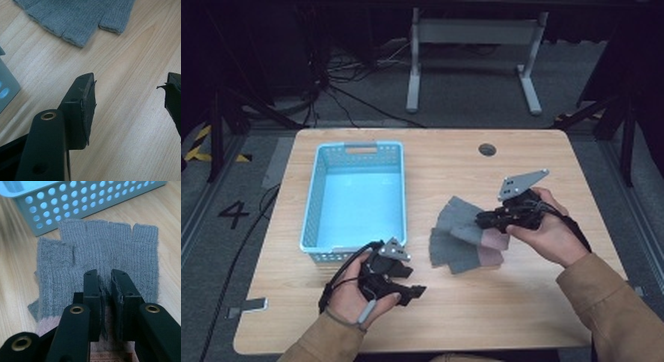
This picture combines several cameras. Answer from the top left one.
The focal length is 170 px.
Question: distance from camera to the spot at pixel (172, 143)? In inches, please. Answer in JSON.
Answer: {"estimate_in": 6.0}

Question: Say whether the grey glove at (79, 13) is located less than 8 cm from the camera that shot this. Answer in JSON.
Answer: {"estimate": false}

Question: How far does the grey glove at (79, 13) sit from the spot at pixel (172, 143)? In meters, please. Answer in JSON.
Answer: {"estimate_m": 0.167}

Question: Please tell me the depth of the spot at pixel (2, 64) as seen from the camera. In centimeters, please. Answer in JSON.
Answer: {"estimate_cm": 11.9}

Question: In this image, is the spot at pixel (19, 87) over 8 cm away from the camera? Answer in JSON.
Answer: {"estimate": true}

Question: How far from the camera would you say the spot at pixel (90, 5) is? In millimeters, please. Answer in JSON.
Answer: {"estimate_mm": 194}

